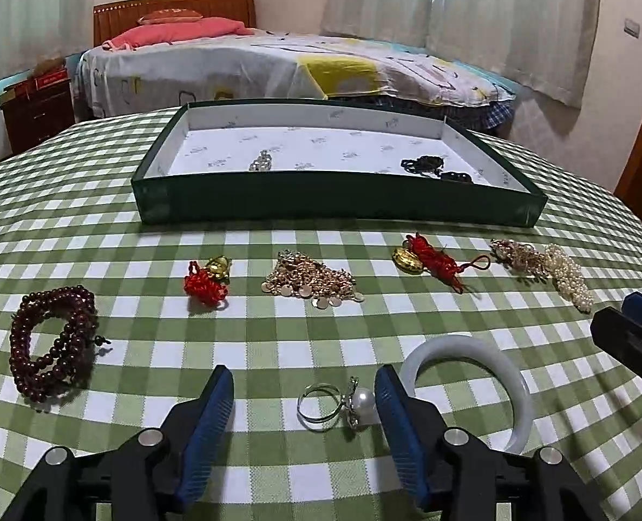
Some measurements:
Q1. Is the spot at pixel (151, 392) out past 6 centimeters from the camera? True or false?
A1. True.

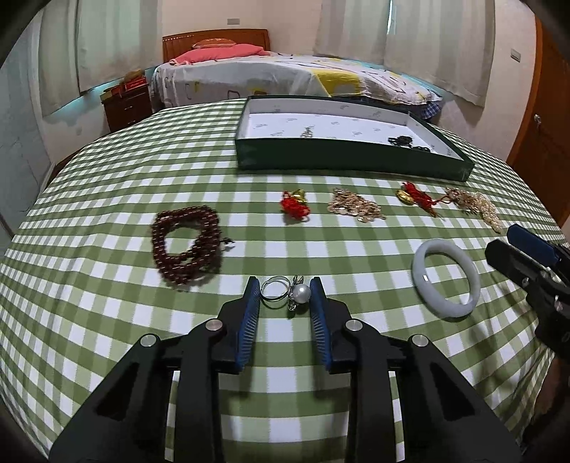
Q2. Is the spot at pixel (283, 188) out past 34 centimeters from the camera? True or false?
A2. False.

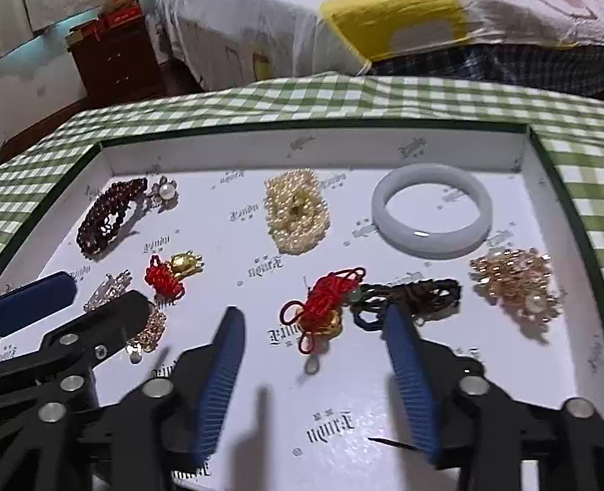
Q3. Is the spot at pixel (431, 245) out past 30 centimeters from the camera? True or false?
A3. False.

